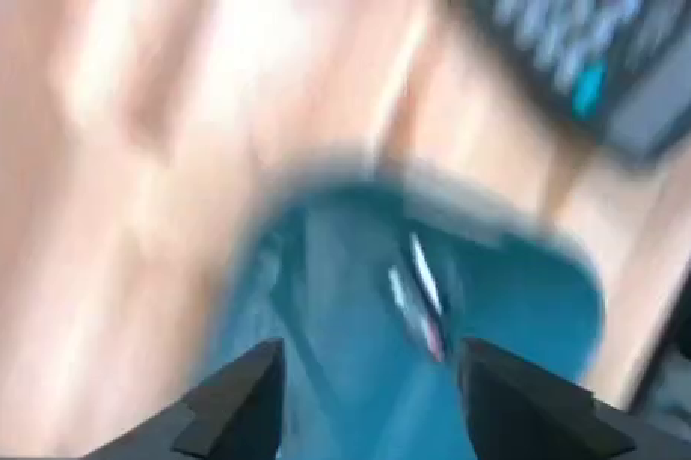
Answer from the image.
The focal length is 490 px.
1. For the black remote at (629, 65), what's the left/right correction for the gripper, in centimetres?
right by 13.0 cm
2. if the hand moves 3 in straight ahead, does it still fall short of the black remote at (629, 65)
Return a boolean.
true
